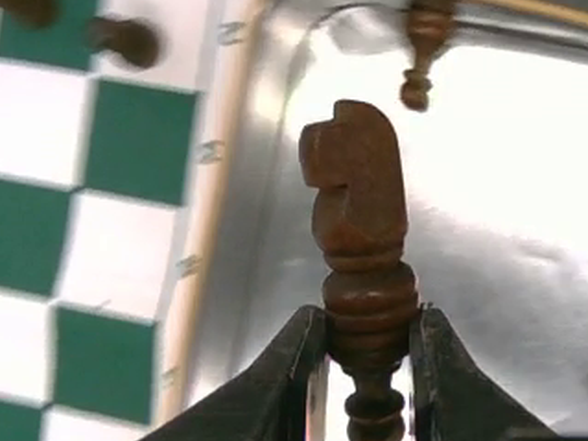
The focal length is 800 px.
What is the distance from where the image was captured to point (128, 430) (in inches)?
10.65

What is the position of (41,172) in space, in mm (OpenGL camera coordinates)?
(-80, 15, -272)

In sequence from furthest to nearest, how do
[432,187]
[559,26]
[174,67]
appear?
[174,67] → [432,187] → [559,26]

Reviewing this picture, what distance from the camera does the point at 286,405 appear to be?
97mm

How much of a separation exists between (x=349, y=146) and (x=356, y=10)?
0.120 meters

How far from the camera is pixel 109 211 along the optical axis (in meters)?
0.267

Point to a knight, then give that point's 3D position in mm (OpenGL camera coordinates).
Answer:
[354,194], at (10, 4, -130)

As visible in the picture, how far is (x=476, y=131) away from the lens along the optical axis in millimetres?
233

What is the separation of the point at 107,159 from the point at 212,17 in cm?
5.6

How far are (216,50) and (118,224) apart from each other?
2.50 inches

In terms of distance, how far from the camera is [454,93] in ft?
0.767

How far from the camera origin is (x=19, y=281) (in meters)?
0.277

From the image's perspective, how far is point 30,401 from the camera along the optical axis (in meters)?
0.279

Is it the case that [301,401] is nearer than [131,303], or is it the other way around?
[301,401]

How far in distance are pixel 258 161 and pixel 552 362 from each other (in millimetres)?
105

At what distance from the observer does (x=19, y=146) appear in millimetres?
274

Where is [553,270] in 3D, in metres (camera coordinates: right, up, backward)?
(0.077, -0.015, -0.229)

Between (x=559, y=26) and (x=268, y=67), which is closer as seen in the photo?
(x=559, y=26)
